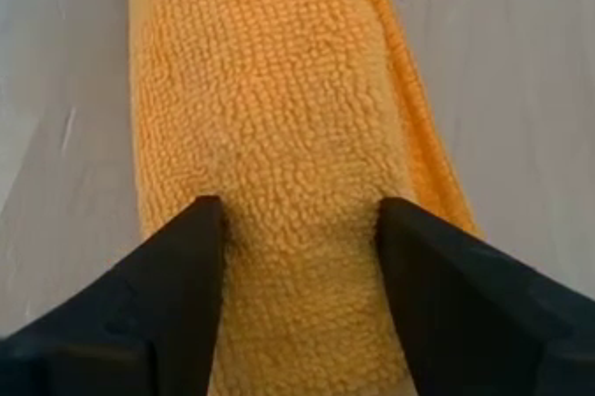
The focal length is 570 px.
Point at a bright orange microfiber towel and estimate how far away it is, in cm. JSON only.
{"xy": [282, 120], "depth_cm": 11.4}
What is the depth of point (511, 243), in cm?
12.2
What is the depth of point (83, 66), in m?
0.159
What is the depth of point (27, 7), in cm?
17.2
